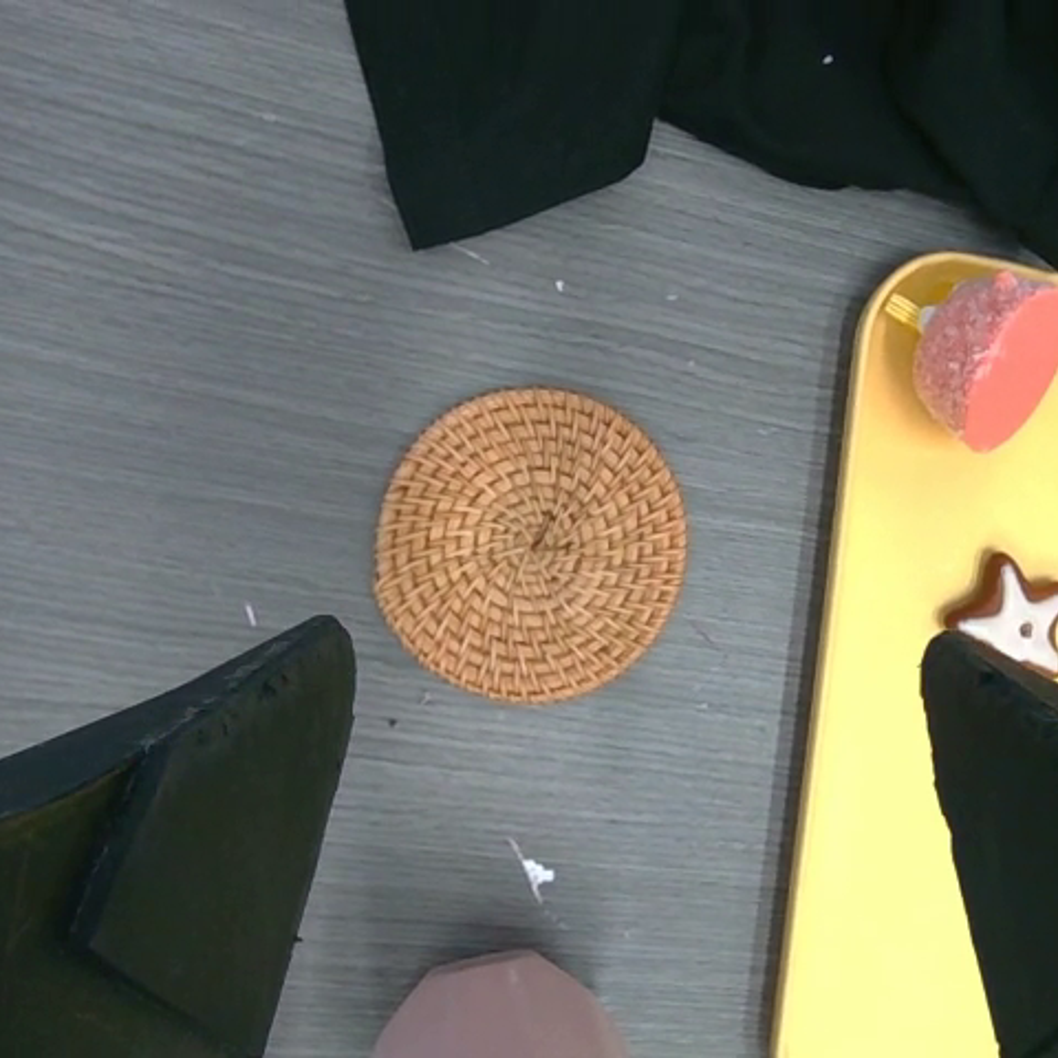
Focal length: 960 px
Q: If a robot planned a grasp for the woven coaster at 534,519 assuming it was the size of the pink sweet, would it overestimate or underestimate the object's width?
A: underestimate
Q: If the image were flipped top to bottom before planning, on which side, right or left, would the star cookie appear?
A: right
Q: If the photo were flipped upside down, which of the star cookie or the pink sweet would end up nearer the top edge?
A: the star cookie
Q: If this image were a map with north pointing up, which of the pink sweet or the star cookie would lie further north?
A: the pink sweet
